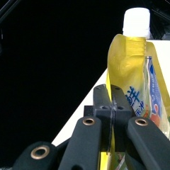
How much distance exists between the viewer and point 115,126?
0.265 feet

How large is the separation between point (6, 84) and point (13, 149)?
474 millimetres

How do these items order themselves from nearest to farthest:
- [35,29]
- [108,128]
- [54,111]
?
[108,128]
[35,29]
[54,111]

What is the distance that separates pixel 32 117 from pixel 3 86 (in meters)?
0.286

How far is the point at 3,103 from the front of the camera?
94.8 centimetres

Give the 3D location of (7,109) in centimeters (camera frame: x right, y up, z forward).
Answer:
(-47.9, -15.1, 96.7)

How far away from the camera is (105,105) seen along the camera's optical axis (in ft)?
0.283

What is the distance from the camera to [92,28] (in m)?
1.070

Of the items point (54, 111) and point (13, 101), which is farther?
point (54, 111)

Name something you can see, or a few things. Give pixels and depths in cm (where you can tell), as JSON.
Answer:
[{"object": "white cap", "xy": [136, 22]}, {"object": "pouch", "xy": [132, 71], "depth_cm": 14.4}]

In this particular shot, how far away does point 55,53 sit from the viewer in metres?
0.995

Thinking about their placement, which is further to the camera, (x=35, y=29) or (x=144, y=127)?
(x=35, y=29)

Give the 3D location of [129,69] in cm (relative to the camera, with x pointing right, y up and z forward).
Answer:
(4.3, 1.5, 14.4)

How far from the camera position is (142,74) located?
141 mm

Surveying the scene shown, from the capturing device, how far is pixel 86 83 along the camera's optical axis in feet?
3.862

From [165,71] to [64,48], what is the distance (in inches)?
29.28

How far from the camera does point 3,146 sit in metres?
1.041

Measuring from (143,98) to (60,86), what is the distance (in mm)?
966
